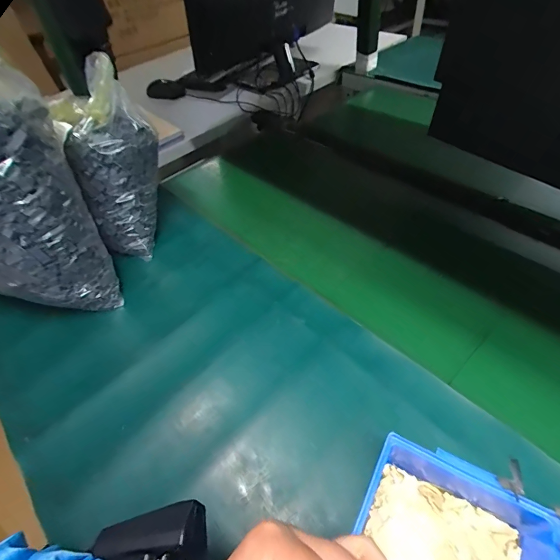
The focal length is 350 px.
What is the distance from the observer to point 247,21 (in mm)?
822

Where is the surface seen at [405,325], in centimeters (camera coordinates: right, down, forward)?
(21.2, 7.7, 59.1)

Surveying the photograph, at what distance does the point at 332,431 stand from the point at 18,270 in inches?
15.34

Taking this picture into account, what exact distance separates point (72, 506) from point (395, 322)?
1.600ft

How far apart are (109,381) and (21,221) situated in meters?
0.198

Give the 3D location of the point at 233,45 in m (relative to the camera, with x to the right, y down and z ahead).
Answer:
(-0.114, -0.571, 0.849)

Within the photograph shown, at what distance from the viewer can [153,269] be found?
1.683ft

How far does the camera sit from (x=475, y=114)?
0.481 metres

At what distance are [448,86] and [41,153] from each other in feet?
1.790

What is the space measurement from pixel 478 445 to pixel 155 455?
1.004 ft

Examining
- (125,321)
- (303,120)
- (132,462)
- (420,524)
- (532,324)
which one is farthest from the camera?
(303,120)

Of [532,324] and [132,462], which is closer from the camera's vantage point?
[132,462]

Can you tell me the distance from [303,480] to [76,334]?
336 millimetres

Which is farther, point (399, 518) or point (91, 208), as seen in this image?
point (91, 208)

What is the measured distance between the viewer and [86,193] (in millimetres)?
456

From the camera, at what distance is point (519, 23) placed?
408 mm

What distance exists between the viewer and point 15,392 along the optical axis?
0.394 metres

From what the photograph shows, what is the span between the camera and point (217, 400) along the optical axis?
14.71 inches

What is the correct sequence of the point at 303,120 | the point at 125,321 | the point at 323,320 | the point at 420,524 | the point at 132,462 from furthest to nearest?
the point at 303,120 → the point at 125,321 → the point at 323,320 → the point at 132,462 → the point at 420,524

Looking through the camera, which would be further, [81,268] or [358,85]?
[358,85]

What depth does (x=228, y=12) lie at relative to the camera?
31.38 inches

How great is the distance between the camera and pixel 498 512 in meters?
0.274

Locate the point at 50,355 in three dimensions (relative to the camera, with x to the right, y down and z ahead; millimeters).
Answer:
(-284, 94, 432)
